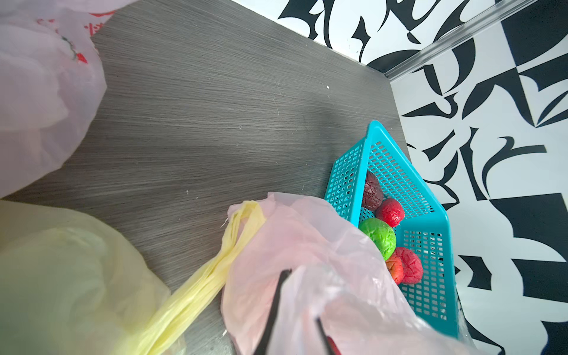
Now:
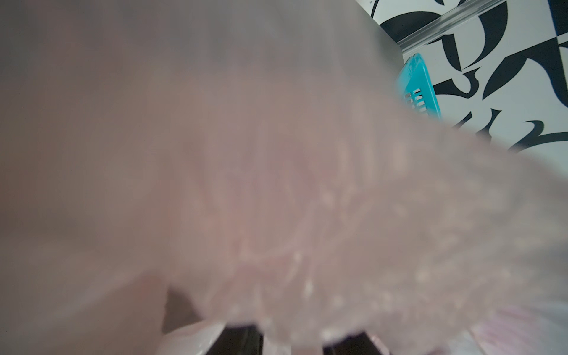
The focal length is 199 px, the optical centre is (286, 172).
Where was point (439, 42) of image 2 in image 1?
[421, 71]
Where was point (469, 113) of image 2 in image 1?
[452, 131]
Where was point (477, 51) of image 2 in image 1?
[453, 79]
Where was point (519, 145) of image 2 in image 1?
[495, 157]
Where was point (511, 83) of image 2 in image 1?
[484, 105]
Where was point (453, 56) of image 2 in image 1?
[434, 82]
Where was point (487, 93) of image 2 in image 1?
[465, 114]
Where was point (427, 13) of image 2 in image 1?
[408, 50]
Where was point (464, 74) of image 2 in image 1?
[445, 97]
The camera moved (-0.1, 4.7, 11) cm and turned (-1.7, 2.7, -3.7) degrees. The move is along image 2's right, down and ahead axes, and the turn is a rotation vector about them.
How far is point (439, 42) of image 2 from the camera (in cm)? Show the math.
Same point in image 1: (421, 71)
Lens distortion: small, but non-square pixels can throw off triangulation
Estimated depth: about 60.7 cm
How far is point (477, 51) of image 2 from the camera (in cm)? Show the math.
Same point in image 1: (453, 79)
Lens distortion: small, but non-square pixels can throw off triangulation
Estimated depth: about 55.1 cm
